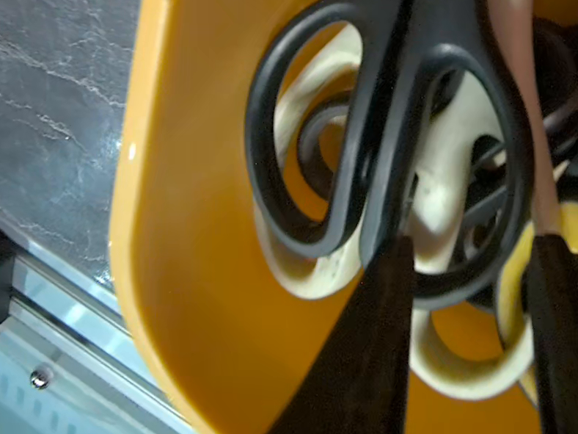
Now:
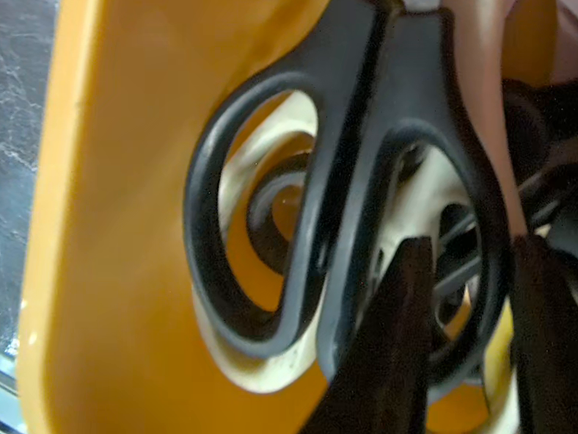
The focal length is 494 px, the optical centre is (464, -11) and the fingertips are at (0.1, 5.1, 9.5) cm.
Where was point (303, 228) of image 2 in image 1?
[346, 137]
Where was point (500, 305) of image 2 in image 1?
[520, 231]
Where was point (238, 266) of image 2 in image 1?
[291, 184]
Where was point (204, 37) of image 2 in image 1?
out of view
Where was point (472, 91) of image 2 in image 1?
[502, 27]
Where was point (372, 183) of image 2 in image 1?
[408, 97]
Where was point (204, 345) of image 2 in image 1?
[261, 252]
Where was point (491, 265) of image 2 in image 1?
[516, 194]
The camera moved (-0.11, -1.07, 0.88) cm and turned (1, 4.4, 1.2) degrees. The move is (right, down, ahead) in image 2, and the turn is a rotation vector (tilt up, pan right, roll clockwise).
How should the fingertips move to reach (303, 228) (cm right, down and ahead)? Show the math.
Same point in image 1: (346, 137)
Lens distortion: small
With the camera's turn undone = (346, 137) rotated by (-1, -4.4, -1.2) degrees = (308, 153)
Disparity in y = 153 - 228 = -75 px
Pixels from centre = 153 - (-11) = 164 px
Depth = (focal length · move down - pixels from centre · move ahead) / disparity = (494 · (-1.07) - 164 · 0.88) / (-75) = (-528.58 - 144.32) / (-75) = -672.9 / (-75) = 9.0 cm
Right of the camera ≈ -2.9 cm
Down from the camera ≈ 4.0 cm
Offset = (right, down, depth) - fingertips = (-2.9, 4.0, 9.0) - (0.1, 5.1, 9.5) = (-3.0, -1.1, -0.5) cm
Between the fingers? maybe
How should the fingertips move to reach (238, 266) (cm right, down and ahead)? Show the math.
Same point in image 1: (291, 184)
Lens distortion: small
With the camera's turn undone = (291, 184) rotated by (-1, -4.4, -1.2) degrees = (250, 204)
Disparity in y = 204 - 266 = -62 px
Pixels from centre = 204 - (-11) = 215 px
Depth = (focal length · move down - pixels from centre · move ahead) / disparity = (494 · (-1.07) - 215 · 0.88) / (-62) = (-528.58 - 189.2) / (-62) = -717.78 / (-62) = 11.6 cm
Right of the camera ≈ -5.3 cm
Down from the camera ≈ 6.1 cm
Offset = (right, down, depth) - fingertips = (-5.3, 6.1, 11.6) - (0.1, 5.1, 9.5) = (-5.4, 1.0, 2.1) cm
Between the fingers? no
